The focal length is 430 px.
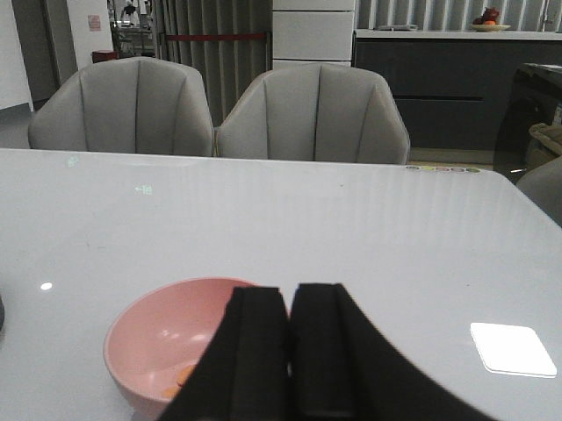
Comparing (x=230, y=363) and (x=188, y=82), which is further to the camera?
(x=188, y=82)

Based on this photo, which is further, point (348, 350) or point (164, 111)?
point (164, 111)

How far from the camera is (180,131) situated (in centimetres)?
114.3

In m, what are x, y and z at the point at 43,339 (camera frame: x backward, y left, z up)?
(-0.394, 0.212, -0.126)

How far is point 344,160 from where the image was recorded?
1133 millimetres

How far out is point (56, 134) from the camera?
3.728 feet

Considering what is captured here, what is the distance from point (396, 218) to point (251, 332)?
575mm

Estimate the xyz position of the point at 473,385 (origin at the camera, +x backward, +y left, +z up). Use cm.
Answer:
(-34.8, -15.5, -14.8)

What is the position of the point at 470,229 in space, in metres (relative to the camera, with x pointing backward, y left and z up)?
(-0.608, -0.268, -0.040)

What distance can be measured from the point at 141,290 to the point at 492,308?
364 millimetres

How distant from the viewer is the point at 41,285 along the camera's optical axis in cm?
47.3

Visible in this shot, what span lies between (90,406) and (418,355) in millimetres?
268

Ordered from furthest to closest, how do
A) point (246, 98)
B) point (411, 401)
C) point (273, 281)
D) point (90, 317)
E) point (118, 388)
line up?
point (246, 98) > point (273, 281) > point (90, 317) > point (118, 388) > point (411, 401)

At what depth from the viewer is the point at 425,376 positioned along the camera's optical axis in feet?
0.250

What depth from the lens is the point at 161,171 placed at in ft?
2.723

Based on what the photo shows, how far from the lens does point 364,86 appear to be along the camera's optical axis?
1.112 metres

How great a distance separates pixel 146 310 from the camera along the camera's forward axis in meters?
0.350

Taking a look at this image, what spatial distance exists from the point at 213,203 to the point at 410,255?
0.311 meters

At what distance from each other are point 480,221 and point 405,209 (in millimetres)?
106

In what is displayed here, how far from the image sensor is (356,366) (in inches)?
3.10

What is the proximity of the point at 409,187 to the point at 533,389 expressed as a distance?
450mm

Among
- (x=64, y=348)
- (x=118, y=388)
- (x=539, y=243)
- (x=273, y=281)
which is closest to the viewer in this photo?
(x=118, y=388)

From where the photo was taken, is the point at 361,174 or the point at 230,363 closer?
the point at 230,363
